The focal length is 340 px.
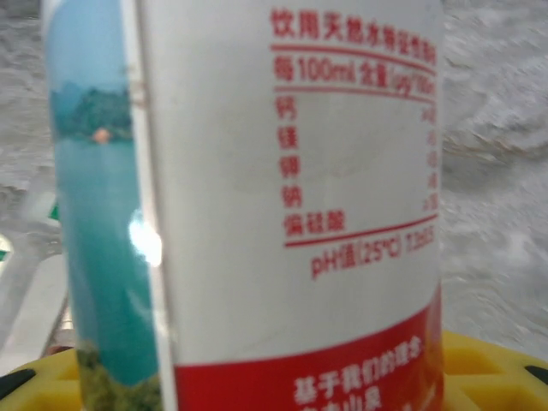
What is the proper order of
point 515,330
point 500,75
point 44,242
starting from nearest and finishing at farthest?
point 515,330, point 500,75, point 44,242

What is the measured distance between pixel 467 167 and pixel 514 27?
0.117 metres

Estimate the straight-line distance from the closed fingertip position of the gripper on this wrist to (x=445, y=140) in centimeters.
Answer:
19.2

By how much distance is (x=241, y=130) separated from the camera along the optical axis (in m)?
0.044

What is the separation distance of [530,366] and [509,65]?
24.2 centimetres

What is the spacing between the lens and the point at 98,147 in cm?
4.4

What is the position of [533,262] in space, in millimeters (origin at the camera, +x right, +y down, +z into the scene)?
(146, 32, 187)

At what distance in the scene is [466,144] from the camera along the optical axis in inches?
8.68

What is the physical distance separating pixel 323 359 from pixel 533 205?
0.213 metres

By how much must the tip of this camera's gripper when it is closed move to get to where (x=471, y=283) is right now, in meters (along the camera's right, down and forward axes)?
(0.113, 0.010, 0.099)

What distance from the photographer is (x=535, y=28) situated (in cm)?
23.5

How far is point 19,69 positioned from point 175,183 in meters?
0.491

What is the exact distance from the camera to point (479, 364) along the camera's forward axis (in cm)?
6.6

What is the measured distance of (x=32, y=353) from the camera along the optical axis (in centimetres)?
25.6

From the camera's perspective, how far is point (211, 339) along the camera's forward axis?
1.67 inches

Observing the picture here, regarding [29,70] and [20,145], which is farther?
[29,70]

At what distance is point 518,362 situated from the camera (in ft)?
0.206

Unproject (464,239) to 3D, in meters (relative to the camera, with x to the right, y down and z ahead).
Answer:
(0.115, 0.020, 0.201)

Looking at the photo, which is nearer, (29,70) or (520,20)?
(520,20)

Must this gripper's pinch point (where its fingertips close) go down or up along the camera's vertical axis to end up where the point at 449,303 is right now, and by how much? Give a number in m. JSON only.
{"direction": "down", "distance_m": 0.021}

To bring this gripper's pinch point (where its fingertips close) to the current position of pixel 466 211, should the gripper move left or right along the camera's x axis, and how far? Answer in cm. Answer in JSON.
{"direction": "right", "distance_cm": 11.8}

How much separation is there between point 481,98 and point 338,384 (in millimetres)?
247

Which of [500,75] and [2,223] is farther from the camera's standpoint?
[2,223]

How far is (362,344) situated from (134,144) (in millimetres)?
41

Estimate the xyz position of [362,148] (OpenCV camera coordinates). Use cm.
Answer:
(1.3, -0.8, 4.9)

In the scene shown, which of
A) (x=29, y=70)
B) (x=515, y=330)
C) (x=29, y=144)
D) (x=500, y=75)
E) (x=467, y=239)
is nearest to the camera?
(x=515, y=330)

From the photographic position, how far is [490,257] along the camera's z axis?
0.194 meters
